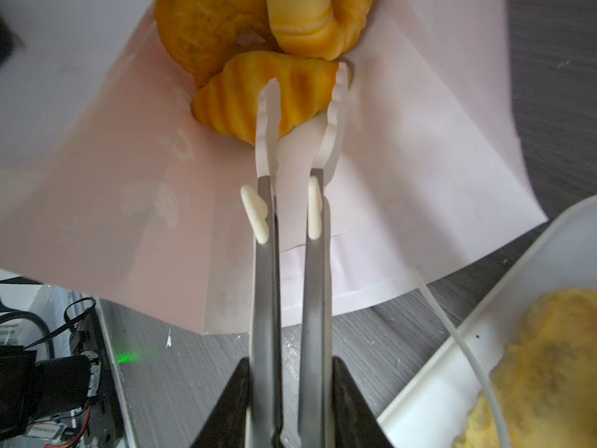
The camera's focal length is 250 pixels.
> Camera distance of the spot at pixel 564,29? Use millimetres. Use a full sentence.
Measured from the camera, the spot at pixel 564,29 is 169 millimeters away.
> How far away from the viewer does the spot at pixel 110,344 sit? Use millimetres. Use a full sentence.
Seen from the camera, the spot at pixel 110,344 lies at a depth of 356 millimeters.
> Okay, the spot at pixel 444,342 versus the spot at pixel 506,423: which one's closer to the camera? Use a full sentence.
Between the spot at pixel 444,342 and the spot at pixel 506,423, the one that comes first in depth is the spot at pixel 506,423.
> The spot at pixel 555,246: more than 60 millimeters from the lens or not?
yes
